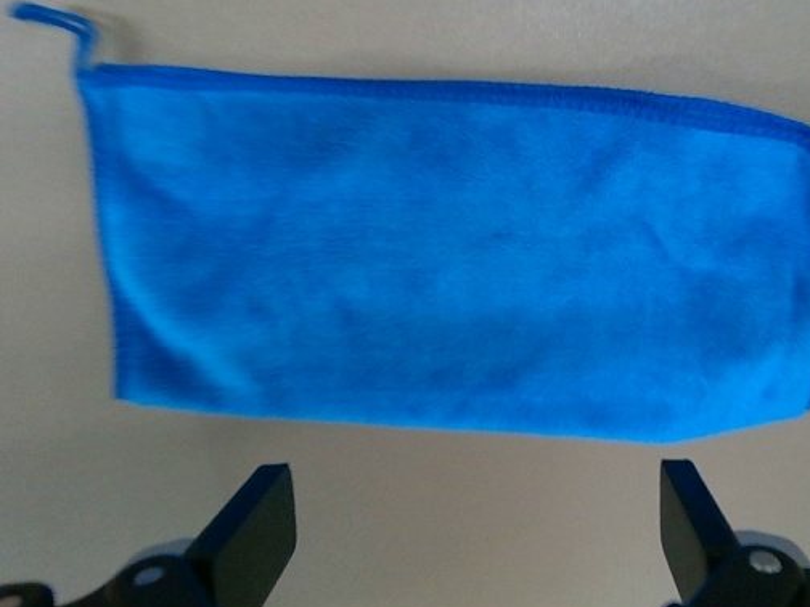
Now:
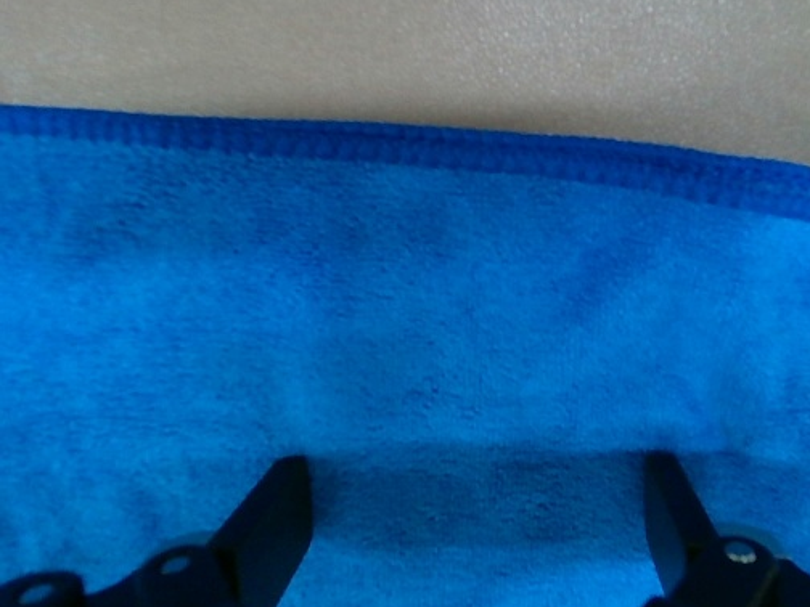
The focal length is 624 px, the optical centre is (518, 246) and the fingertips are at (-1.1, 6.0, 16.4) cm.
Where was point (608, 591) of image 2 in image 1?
[609, 353]
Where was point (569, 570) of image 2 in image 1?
[586, 341]
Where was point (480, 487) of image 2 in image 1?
[534, 290]
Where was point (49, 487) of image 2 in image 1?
[292, 292]
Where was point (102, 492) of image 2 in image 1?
[321, 295]
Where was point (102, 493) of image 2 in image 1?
[321, 296]
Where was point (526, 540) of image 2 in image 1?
[561, 322]
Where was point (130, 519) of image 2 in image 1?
[336, 312]
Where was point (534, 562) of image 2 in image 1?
[565, 335]
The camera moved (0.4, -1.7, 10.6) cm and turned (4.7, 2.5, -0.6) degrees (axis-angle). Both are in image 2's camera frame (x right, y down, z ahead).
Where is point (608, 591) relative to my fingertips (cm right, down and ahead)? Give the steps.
Same point in image 1: (609, 353)
Lens distortion: small
With the camera's turn undone = (609, 353) rotated by (-4.7, -2.5, 0.6) degrees = (581, 407)
Disparity in y = 407 − 591 = -184 px
Pixels from centre = 407 − 246 = 161 px
Depth = (focal length × move down − pixels from centre × move ahead) / disparity = (624 × (-1.7) − 161 × 10.6) / (-184) = (-1060.8 − 1706.6) / (-184) = -2767.4 / (-184) = 15.0 cm
Right of the camera = (x − centre x) × depth / focal length = (608 − 518) × 15.0 / 624 = 2.2 cm
Down from the camera = (y − centre y) × depth / focal length = (591 − 246) × 15.0 / 624 = 8.3 cm
Offset = (right, down, depth) − fingertips = (2.2, 8.3, 15.0) − (-1.1, 6.0, 16.4) = (3.3, 2.3, -1.4) cm
Is that point where the fingertips would close? no
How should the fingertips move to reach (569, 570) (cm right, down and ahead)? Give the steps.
Same point in image 1: (586, 341)
Lens distortion: small
With the camera's turn undone = (586, 341) rotated by (-4.7, -2.5, 0.6) degrees = (558, 394)
Disparity in y = 394 − 570 = -176 px
Pixels from centre = 394 − 246 = 148 px
Depth = (focal length × move down − pixels from centre × move ahead) / disparity = (624 × (-1.7) − 148 × 10.6) / (-176) = (-1060.8 − 1568.8) / (-176) = -2629.6 / (-176) = 14.9 cm
Right of the camera = (x − centre x) × depth / focal length = (569 − 518) × 14.9 / 624 = 1.2 cm
Down from the camera = (y − centre y) × depth / focal length = (570 − 246) × 14.9 / 624 = 7.7 cm
Offset = (right, down, depth) − fingertips = (1.2, 7.7, 14.9) − (-1.1, 6.0, 16.4) = (2.3, 1.7, -1.5) cm
Is that point where the fingertips would close? maybe
